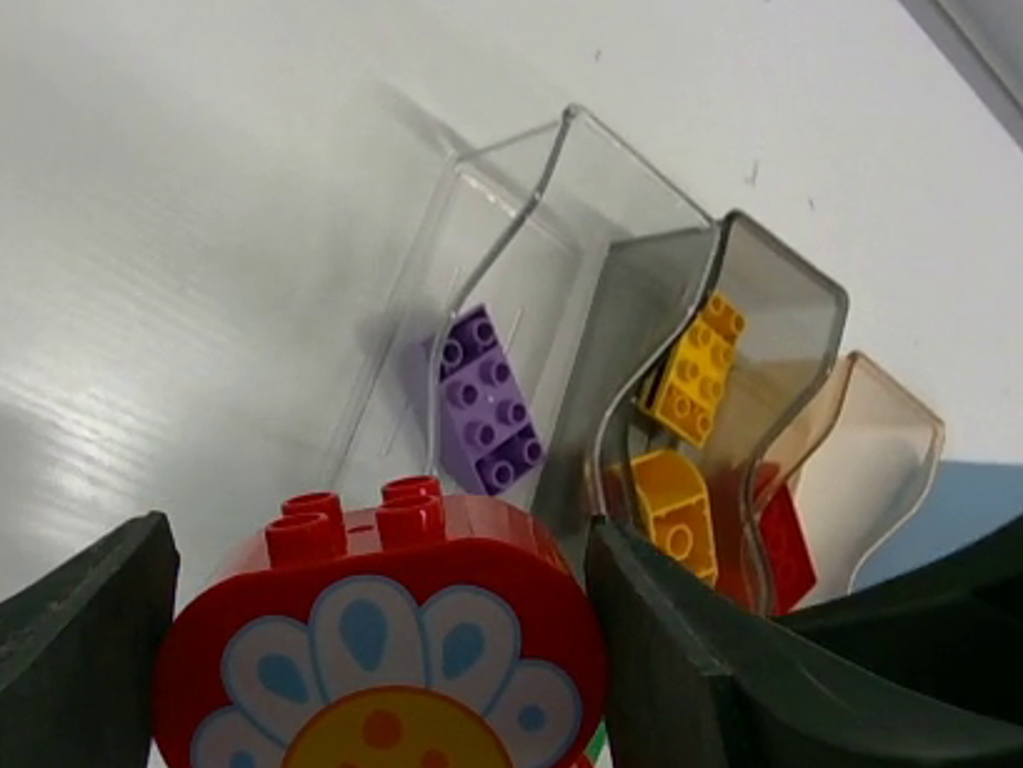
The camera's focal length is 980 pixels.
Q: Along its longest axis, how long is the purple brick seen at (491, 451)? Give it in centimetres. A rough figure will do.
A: It comes to about 6 centimetres.
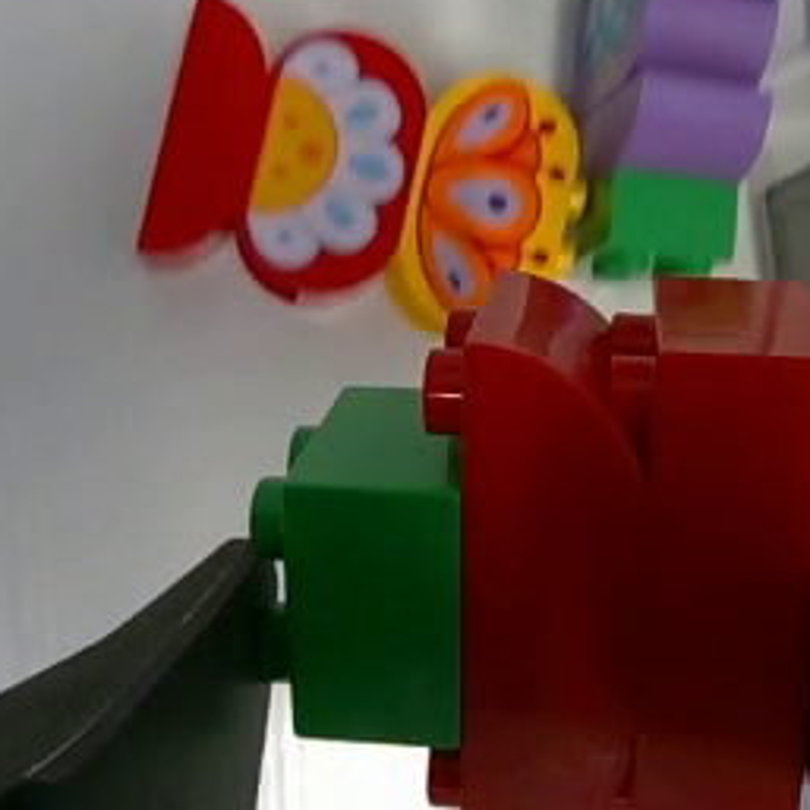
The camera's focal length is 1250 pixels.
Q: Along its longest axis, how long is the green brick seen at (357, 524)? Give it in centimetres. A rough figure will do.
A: It comes to about 4 centimetres.
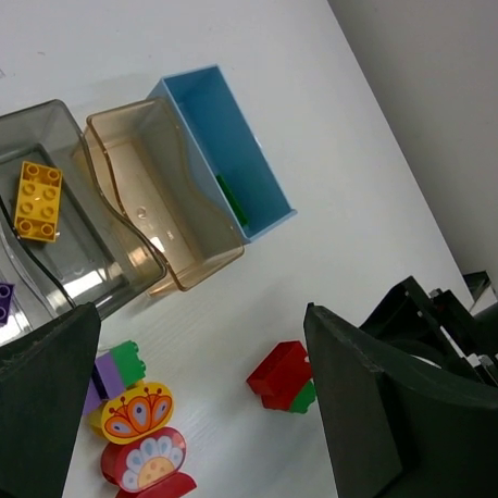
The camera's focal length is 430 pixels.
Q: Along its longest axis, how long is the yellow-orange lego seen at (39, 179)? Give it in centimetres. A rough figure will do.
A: It comes to about 6 centimetres.
